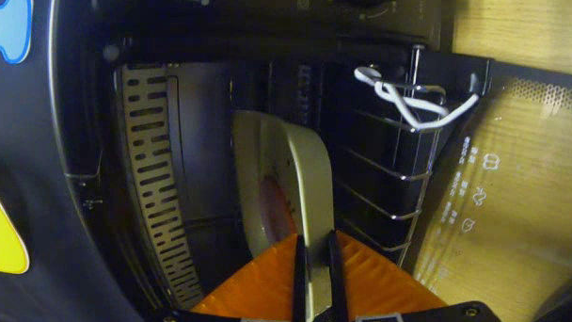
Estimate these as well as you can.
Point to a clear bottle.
not in frame
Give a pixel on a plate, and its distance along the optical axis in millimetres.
(x=292, y=181), 144 mm
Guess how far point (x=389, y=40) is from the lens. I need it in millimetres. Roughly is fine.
120
